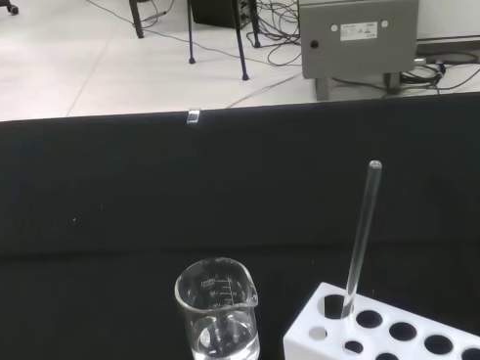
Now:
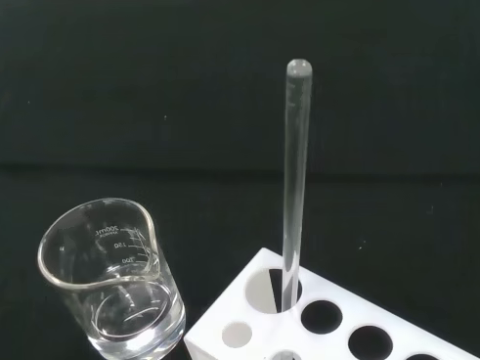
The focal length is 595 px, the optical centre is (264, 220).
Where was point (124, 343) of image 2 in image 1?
[228, 358]
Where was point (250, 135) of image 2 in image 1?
[279, 220]
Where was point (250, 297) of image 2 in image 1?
[321, 311]
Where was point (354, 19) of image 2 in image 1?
[340, 137]
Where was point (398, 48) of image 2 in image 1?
[376, 156]
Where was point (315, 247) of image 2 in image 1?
hidden
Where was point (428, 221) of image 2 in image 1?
[418, 271]
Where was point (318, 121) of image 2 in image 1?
[327, 209]
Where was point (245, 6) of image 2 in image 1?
[257, 130]
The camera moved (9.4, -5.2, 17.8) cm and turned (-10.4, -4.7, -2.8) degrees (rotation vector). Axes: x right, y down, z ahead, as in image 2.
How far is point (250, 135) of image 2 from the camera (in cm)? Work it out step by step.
Match in image 1: (279, 220)
Lens distortion: small
Without the rotation = (279, 220) rotated by (10.4, 4.7, 2.8) degrees = (331, 112)
Parallax in x = 331 - 250 = 81 px
Pixels from centre = 331 - 264 = 67 px
Depth = (focal length * move right - pixels from centre * move ahead) / parallax = (595 * 9.4 - 67 * 17.8) / 81 = (5593 - 1192.6) / 81 = 4400.4 / 81 = 54.3 cm
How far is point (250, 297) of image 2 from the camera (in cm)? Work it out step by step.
Match in image 1: (321, 311)
Lens distortion: small
Without the rotation = (321, 311) rotated by (10.4, 4.7, 2.8) degrees = (368, 207)
Parallax in x = 368 - 250 = 118 px
Pixels from centre = 368 - 264 = 104 px
Depth = (focal length * move right - pixels from centre * move ahead) / parallax = (595 * 9.4 - 104 * 17.8) / 118 = (5593 - 1851.2) / 118 = 3741.8 / 118 = 31.7 cm
